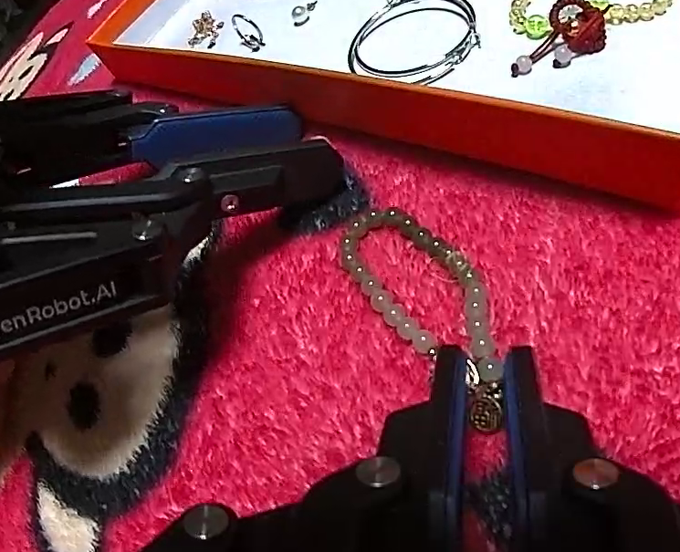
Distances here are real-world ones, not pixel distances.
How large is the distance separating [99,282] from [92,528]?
92mm

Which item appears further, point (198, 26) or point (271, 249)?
point (198, 26)

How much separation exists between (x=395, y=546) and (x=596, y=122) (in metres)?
0.098

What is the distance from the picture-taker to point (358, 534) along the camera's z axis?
7.1 cm

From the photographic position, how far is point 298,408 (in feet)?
0.468

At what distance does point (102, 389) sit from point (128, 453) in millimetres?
28

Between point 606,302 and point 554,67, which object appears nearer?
point 606,302

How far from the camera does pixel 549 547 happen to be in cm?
6.7

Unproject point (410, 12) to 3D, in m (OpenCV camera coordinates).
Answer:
(0.025, -0.107, 0.208)

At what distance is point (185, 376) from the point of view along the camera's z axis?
165 mm

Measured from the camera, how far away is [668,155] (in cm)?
10.8

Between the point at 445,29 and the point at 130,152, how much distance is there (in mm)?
123

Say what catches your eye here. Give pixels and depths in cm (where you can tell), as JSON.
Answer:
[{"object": "tray", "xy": [488, 139], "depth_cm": 14.5}, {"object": "pale green bead bracelet", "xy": [397, 216]}]

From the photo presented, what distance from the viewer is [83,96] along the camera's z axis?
0.184 meters

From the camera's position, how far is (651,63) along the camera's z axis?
149 millimetres

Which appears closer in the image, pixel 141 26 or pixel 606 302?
pixel 606 302

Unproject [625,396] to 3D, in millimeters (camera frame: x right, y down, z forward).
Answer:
(62, 28, 112)

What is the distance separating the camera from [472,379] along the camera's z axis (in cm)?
12.7
